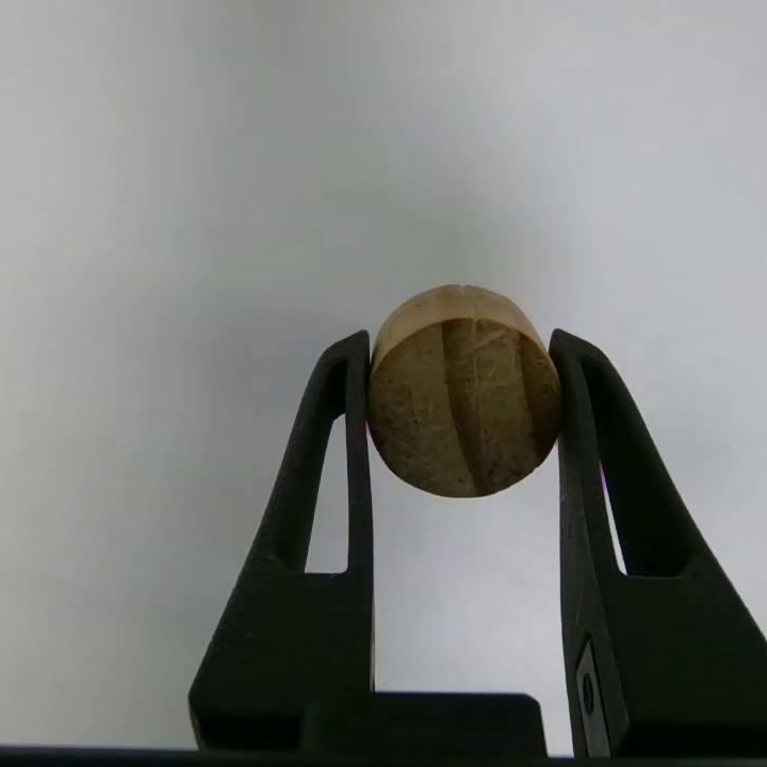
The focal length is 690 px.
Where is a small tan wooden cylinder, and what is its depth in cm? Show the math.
Position in the image: (467, 401)
Edges: (464, 286), (464, 496)
Span in pixels = 496 − 286 = 210 px
True span ≈ 3.6 cm
Depth = focal length × true span ÷ span in pixels = 690 × 3.6 ÷ 210 = 11.8 cm
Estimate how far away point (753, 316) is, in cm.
22.4
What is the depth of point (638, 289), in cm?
22.5
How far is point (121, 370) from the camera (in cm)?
23.2
